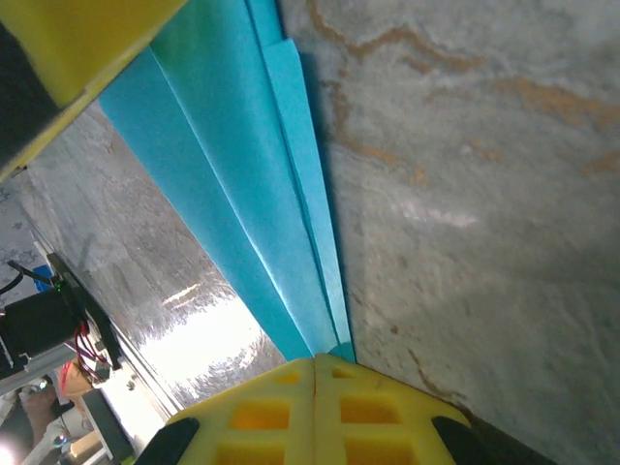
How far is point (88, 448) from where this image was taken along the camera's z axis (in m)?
0.737

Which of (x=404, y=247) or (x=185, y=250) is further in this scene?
(x=185, y=250)

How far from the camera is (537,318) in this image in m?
0.050

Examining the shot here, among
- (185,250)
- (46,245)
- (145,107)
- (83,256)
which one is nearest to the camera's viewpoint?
(145,107)

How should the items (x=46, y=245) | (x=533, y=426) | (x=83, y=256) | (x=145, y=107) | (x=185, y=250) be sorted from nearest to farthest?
(x=533, y=426), (x=145, y=107), (x=185, y=250), (x=83, y=256), (x=46, y=245)

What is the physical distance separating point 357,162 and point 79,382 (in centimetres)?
100.0

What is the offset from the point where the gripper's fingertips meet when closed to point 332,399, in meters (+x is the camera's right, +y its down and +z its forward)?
(0.003, -0.005, -0.024)

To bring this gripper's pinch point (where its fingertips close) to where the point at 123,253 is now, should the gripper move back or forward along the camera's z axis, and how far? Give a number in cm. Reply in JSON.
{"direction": "forward", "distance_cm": 11.6}

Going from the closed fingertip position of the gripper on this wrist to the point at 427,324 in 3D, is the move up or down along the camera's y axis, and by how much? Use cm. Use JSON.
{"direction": "up", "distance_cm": 2.0}

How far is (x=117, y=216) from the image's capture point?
0.190 metres

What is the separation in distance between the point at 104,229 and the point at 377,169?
0.685 feet

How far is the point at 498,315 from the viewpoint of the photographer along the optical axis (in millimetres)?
54

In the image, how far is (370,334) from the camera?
0.077 meters

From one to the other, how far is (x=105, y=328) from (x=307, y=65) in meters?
0.376

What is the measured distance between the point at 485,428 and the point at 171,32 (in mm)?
95

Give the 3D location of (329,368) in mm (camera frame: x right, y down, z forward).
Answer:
(4, 30, 83)

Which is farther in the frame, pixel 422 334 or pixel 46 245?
pixel 46 245

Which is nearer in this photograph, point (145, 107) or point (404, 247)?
point (404, 247)

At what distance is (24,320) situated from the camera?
1.254 feet

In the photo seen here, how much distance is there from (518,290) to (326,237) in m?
0.035

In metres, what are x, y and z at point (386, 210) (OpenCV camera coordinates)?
(0.012, -0.004, 0.063)

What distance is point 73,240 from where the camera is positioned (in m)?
0.330

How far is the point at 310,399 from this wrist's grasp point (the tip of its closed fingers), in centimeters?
2.4

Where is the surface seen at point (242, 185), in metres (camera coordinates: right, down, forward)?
(-0.015, -0.010, 0.084)

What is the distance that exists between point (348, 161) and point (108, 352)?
390 mm

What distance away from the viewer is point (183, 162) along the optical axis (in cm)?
10.3

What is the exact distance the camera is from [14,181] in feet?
1.714
